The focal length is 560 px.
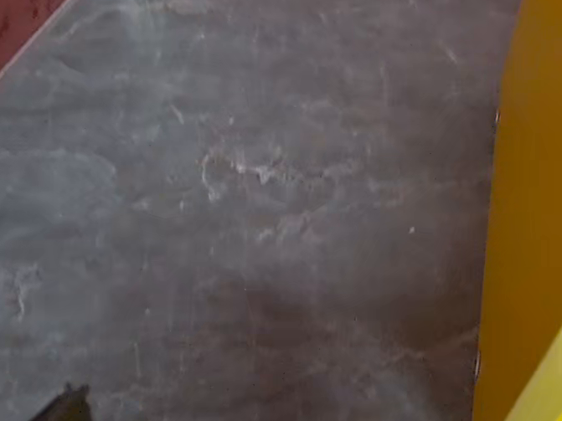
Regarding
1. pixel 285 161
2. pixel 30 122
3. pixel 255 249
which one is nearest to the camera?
pixel 255 249

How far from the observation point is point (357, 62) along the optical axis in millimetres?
331

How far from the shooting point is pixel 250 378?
238mm

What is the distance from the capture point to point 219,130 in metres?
0.307

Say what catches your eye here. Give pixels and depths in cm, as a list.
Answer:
- floor [186,163]: 29.6 cm

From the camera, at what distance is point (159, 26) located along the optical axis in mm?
357

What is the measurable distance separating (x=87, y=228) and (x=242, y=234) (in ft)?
0.228

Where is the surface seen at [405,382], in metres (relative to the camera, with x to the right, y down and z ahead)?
(0.050, 0.061, 0.231)

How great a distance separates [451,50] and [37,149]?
0.235 metres

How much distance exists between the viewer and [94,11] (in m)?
0.366

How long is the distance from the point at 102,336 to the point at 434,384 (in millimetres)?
132

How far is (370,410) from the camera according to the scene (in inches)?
8.93

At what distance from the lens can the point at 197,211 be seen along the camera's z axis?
0.281 m

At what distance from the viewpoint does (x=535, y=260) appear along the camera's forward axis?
150 mm

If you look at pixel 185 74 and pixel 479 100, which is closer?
pixel 479 100

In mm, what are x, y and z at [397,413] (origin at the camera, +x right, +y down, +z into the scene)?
(46, 69, 225)

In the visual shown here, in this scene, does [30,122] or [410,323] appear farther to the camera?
[30,122]

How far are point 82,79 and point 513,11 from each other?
10.67 inches
